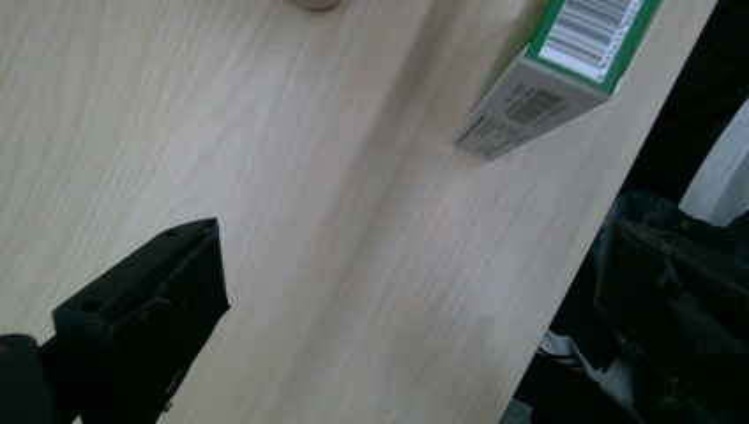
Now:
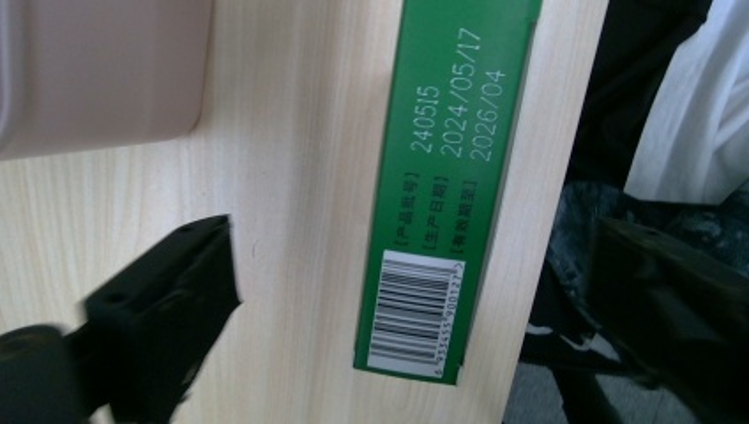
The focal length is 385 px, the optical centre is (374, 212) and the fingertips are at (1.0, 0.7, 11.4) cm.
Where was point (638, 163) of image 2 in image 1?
[694, 189]
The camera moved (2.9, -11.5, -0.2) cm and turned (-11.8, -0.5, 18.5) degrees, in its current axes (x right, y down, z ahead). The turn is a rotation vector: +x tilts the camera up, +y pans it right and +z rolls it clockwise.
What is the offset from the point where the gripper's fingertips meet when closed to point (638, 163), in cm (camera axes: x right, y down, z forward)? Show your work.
Same point in image 1: (694, 189)
Lens distortion: small
Corrected for the turn = (694, 189) rotated by (11.8, 0.5, -18.5) degrees = (682, -2)
Disparity in y = -2 - 163 = -165 px
Pixels from centre = -2 - 212 = -214 px
Depth = (focal length · move down - pixels from centre · move ahead) / disparity = (385 · (-11.5) - (-214) · (-0.2)) / (-165) = (-4427.5 - 42.8) / (-165) = -4470.3 / (-165) = 27.1 cm
Right of the camera ≈ 18.8 cm
Down from the camera ≈ -3.5 cm
Offset = (right, down, depth) - fingertips = (18.8, -3.5, 27.1) - (1.0, 0.7, 11.4) = (17.8, -4.2, 15.7) cm
If I closed now, would that point be between the fingertips? no
